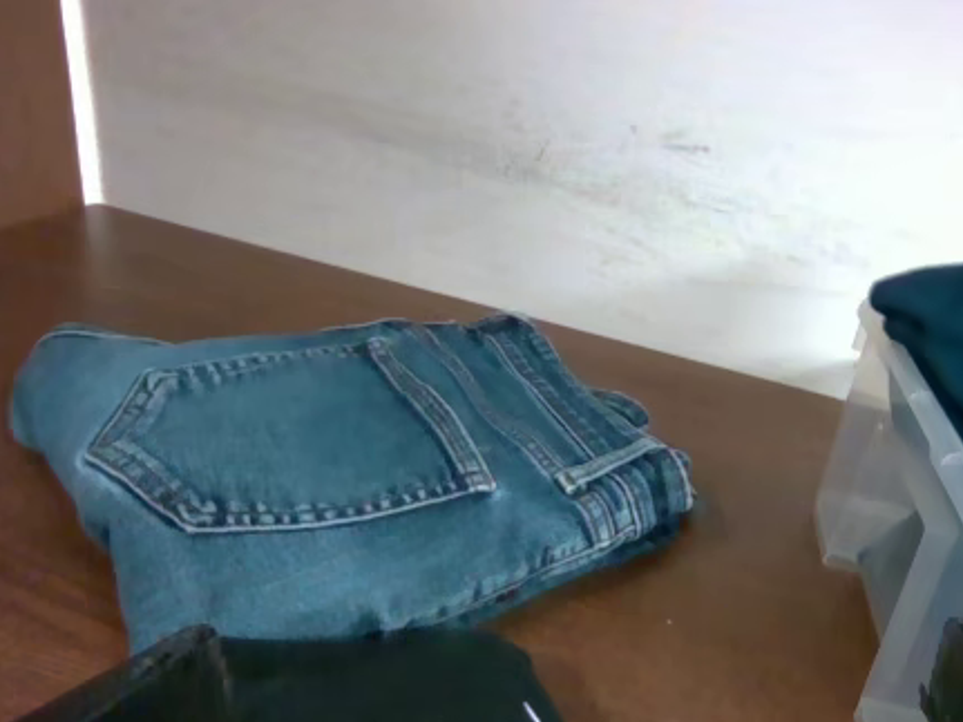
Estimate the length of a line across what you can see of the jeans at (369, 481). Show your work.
Real size ≈ 26.4 cm
Opposite edges: (64, 488), (685, 475)
Size in the image = √((685 - 64)² + (488 - 475)²) = 621 px
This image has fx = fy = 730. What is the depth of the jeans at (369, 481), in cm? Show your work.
Distance = focal length · real size / size in the image = 730 · 26.4 / 621 = 31.0 cm
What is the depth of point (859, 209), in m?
0.56
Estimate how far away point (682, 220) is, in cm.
58.6
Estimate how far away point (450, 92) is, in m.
0.58
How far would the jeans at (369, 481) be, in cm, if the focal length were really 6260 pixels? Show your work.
Distance = focal length · real size / size in the image = 6260 · 26.4 / 621 = 266.1 cm
